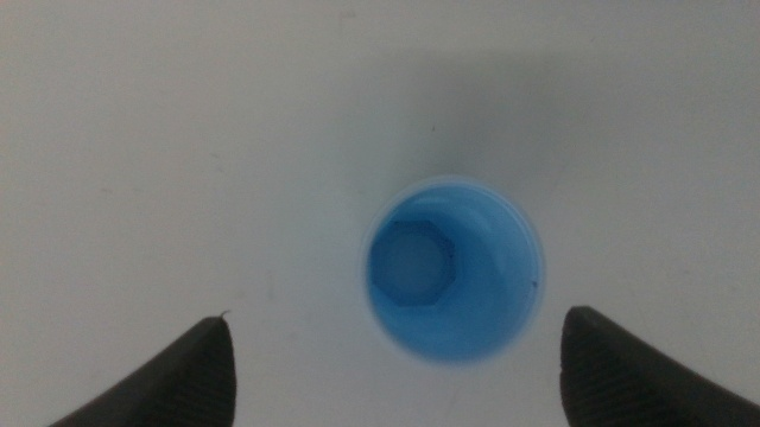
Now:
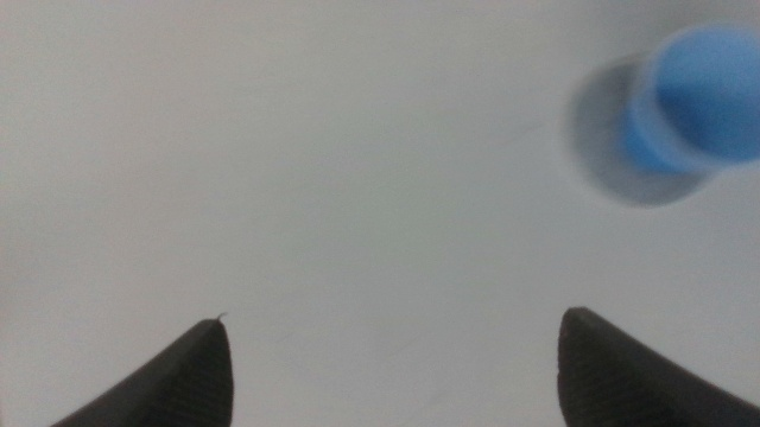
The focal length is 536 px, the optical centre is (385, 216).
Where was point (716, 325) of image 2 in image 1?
out of view
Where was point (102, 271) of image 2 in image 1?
out of view
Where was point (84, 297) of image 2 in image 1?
out of view
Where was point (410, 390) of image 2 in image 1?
out of view
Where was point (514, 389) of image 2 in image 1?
out of view
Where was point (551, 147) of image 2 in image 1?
out of view
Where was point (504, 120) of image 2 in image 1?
out of view
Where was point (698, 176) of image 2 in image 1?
out of view
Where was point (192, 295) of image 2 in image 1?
out of view
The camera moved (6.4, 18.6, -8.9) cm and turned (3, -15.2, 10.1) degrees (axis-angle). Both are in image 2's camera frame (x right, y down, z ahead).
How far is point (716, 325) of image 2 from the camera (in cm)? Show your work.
Same point in image 1: out of view, so can't triangulate
Estimated depth ≈ 30.4 cm
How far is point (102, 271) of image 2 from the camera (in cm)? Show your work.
Same point in image 1: out of view, so can't triangulate
Estimated depth ≈ 34.9 cm
